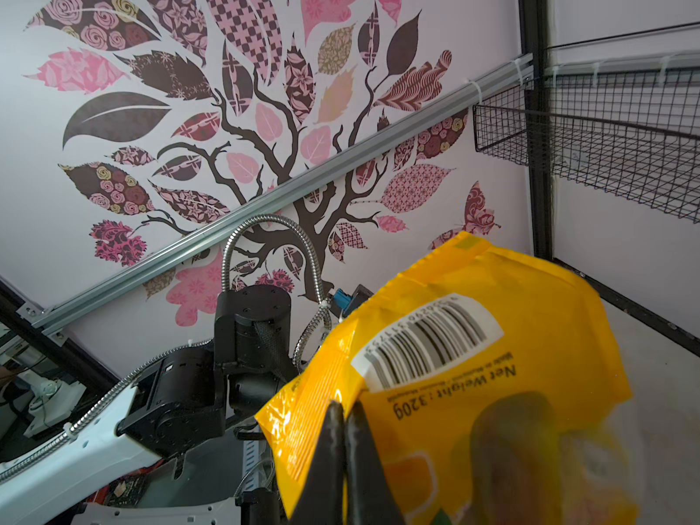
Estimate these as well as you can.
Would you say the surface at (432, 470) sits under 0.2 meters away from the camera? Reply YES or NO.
YES
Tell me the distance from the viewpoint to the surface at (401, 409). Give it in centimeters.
~9.2 centimeters
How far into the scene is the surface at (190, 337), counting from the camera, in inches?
~25.3 inches
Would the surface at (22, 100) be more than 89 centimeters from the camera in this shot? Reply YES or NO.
NO
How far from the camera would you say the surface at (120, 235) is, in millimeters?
~512 millimeters
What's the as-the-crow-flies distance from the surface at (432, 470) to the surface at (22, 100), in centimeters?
~63.5 centimeters
